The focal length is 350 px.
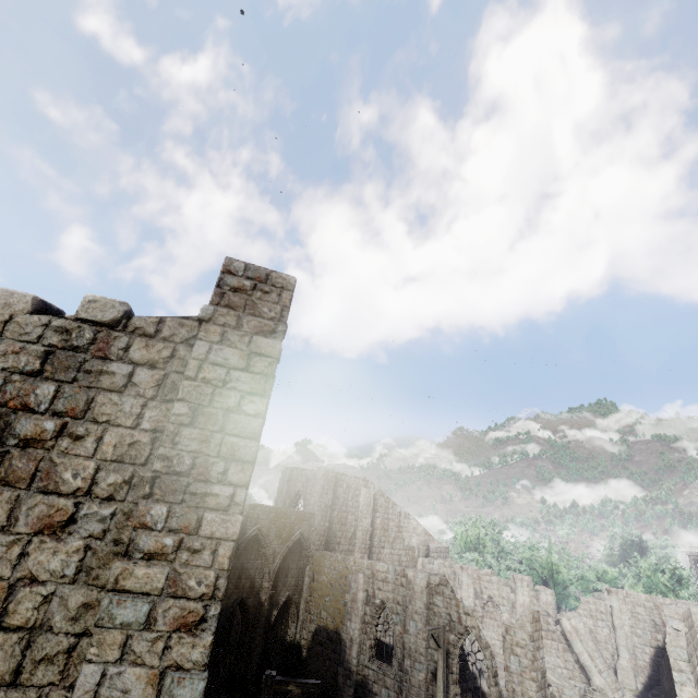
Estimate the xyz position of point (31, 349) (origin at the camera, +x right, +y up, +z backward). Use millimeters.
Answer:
(-4626, -8, -5078)

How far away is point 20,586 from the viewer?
13.5 feet

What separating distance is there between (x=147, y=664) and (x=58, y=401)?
11.5 ft

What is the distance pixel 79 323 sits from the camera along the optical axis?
5.39 meters

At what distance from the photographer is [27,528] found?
4.32m

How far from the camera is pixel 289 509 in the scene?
2519cm

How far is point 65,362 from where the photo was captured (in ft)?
16.8

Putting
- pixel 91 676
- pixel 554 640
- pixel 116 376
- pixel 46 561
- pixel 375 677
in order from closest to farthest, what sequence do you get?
1. pixel 91 676
2. pixel 46 561
3. pixel 116 376
4. pixel 375 677
5. pixel 554 640

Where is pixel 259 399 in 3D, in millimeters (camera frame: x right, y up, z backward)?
(-1394, -786, -5406)

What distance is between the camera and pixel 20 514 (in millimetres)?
4355

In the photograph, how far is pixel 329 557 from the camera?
24.9 metres

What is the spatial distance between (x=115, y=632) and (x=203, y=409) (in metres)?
2.66

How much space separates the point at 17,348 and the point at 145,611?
158 inches

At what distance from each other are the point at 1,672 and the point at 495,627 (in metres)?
35.2

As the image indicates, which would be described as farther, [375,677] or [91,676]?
[375,677]

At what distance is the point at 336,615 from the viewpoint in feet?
74.4

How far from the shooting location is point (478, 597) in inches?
1185

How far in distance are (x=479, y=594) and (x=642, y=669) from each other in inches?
449

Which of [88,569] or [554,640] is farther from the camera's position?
[554,640]

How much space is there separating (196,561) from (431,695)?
20.3 m

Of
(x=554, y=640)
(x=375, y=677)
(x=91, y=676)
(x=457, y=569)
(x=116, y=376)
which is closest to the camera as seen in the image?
(x=91, y=676)

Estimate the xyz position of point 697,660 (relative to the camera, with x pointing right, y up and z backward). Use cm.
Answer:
(1877, -1677, -1880)

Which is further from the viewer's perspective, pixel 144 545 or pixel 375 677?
pixel 375 677
